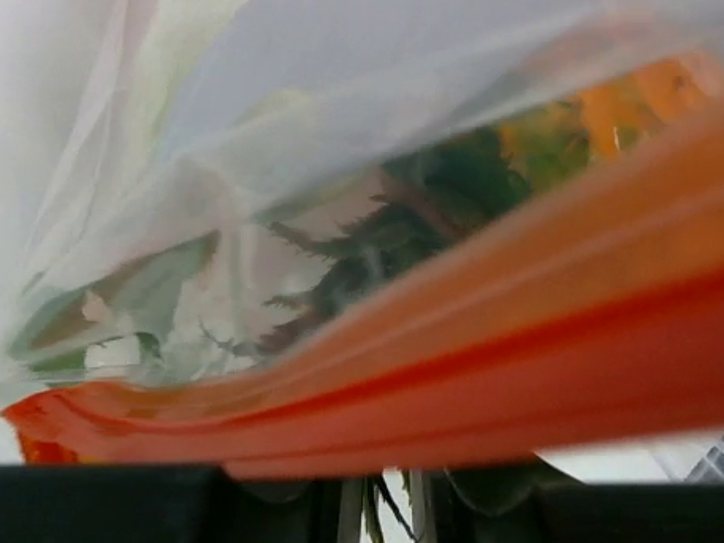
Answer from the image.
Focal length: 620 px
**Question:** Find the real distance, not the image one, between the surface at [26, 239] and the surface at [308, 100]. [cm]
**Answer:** I get 11.8 centimetres.

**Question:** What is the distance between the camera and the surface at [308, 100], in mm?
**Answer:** Somewhere near 256 millimetres.

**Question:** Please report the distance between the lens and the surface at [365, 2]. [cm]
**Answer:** 26.3 centimetres.

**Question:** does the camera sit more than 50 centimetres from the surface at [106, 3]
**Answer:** no

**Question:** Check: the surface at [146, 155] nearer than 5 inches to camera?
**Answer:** no

